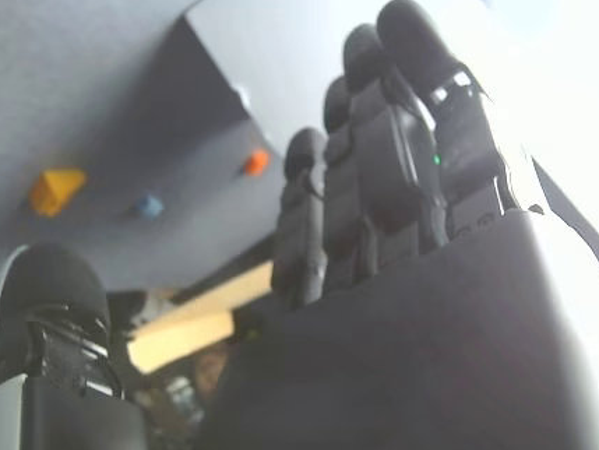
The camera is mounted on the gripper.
Query: For the spot at (173, 175) and the spot at (288, 45), which is farther from the camera?
Result: The spot at (173, 175), I'd say.
Query: how far away is the spot at (23, 78) from the spot at (288, 45)
[m]
Result: Roughly 0.157 m.
Query: distance from camera to the spot at (34, 14)? [m]
Result: The camera is 0.238 m from the spot at (34, 14).
Query: Between the spot at (23, 78) and the spot at (56, 141), which is further from where the shot was taken?
Result: That would be the spot at (56, 141).
Query: depth from camera for the spot at (59, 108)
[m]
Result: The depth is 0.309 m.
Query: what depth is the spot at (31, 64) at
[m]
Result: 0.266 m.
Query: So how far is the spot at (34, 14) from the spot at (31, 64)? [m]
Result: Looks like 0.036 m.
